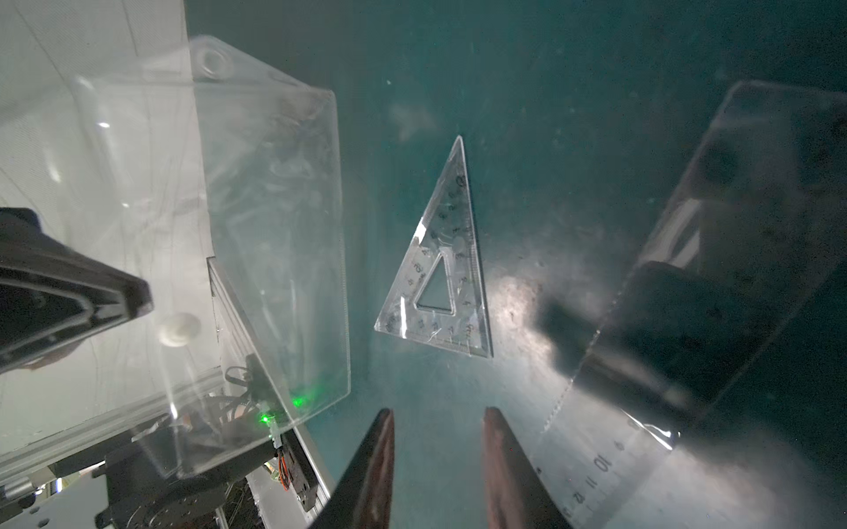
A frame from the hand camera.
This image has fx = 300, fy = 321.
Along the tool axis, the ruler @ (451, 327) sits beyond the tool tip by 4.9 cm.
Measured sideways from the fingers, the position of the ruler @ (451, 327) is 0.9 cm to the right.
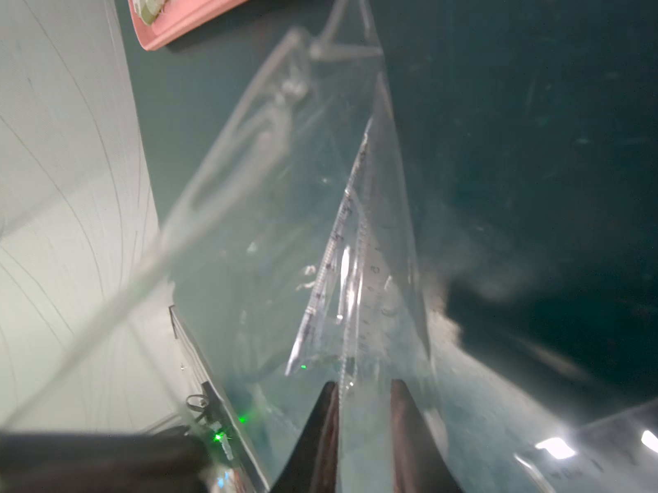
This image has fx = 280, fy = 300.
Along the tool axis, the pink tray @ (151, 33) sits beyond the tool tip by 24.7 cm.
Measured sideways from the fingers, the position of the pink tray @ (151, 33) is 19.4 cm to the left.
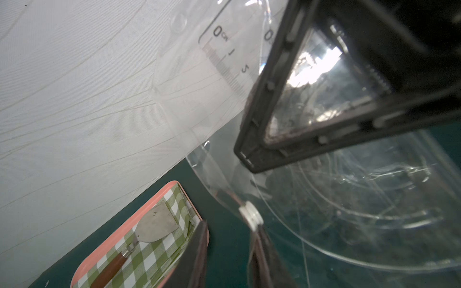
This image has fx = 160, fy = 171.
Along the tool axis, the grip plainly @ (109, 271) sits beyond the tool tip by 11.9 cm.
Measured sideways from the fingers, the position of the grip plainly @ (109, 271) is 24.4 cm to the left.
